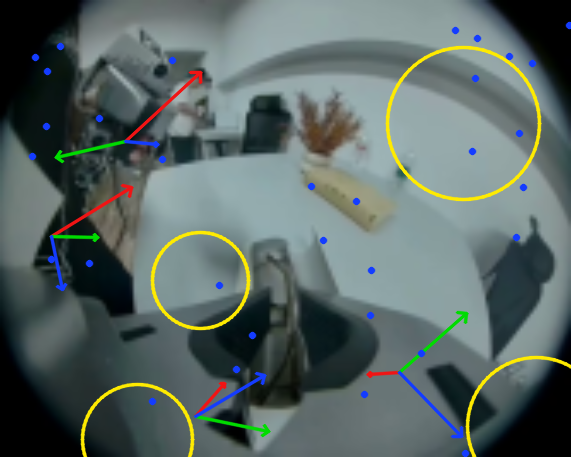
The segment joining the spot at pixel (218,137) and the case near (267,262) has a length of 1677 millimetres.
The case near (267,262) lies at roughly 168 millimetres from the camera.
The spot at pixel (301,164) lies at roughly 437 millimetres from the camera.
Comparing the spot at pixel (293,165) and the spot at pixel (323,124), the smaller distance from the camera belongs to the spot at pixel (323,124).
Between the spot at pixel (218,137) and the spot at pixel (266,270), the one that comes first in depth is the spot at pixel (266,270).
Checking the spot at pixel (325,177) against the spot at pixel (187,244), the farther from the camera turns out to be the spot at pixel (325,177).
